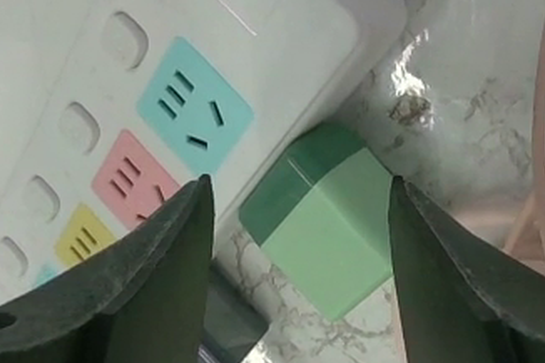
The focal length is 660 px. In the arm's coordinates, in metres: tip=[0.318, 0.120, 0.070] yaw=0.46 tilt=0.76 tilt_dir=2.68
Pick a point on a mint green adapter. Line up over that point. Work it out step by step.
Mint green adapter: pixel (316, 213)
Going straight down, the gripper lands at: (396, 126)
Error right in the image ≈ -0.010 m
Error up in the image ≈ -0.018 m
Image right, in the arm's axes = (cos(yaw), sin(yaw)) = (cos(0.46), sin(0.46)) = (0.896, 0.444)
Image up, in the arm's axes = (-sin(yaw), cos(yaw)) = (-0.444, 0.896)
Move = error right × image right + error up × image up = -0.010 × (0.896, 0.444) + (-0.018) × (-0.444, 0.896) = (-0.001, -0.021) m
Goal = tip + move = (0.318, 0.120) + (-0.001, -0.021) = (0.317, 0.099) m
Length of the move = √((-0.001)² + (-0.021)²) = 0.021 m
Lined up to begin with (within 0.02 m)? 0.021 ≥ 0.02, so no
